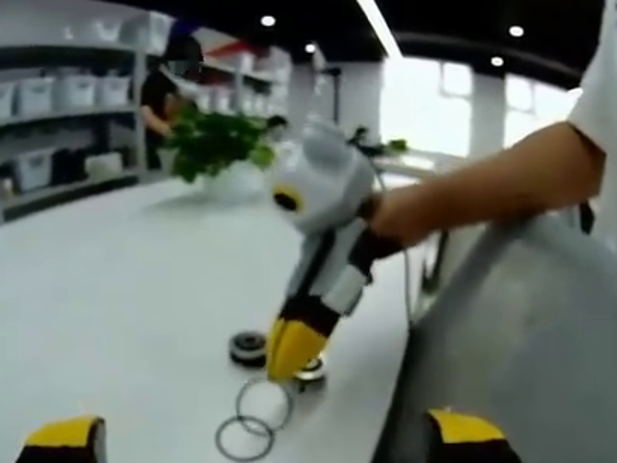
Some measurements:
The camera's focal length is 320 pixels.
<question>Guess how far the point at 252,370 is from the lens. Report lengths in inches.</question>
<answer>11.0 inches</answer>
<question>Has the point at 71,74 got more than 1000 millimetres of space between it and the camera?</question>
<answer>Yes</answer>
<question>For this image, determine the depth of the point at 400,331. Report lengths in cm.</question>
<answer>36.4 centimetres</answer>
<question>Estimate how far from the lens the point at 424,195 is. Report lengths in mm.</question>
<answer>275 millimetres</answer>
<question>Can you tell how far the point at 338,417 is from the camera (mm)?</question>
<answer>234 millimetres</answer>
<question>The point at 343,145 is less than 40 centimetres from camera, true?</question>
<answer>Yes</answer>
